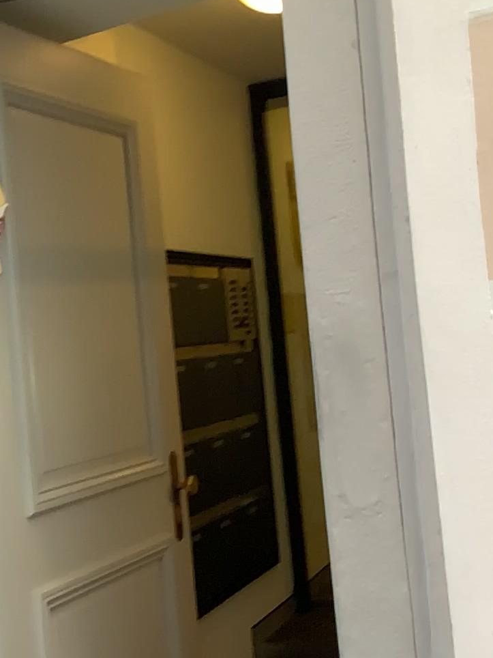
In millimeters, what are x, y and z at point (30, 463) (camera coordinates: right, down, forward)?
(-522, 326, 2605)

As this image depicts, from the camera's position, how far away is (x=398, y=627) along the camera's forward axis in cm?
157

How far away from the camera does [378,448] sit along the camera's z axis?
157 centimetres

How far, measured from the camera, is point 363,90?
1578 mm

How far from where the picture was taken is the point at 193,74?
435 cm

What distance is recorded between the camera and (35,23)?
2.78m

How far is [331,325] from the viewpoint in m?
1.61

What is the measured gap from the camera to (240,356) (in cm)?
432

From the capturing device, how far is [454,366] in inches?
58.7

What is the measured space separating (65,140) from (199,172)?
4.73 ft

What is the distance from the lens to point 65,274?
285 centimetres

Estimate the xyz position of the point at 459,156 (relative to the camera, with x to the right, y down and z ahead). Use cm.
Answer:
(28, -23, 146)

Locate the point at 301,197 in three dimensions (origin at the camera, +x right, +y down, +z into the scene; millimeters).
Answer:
(82, -197, 1645)
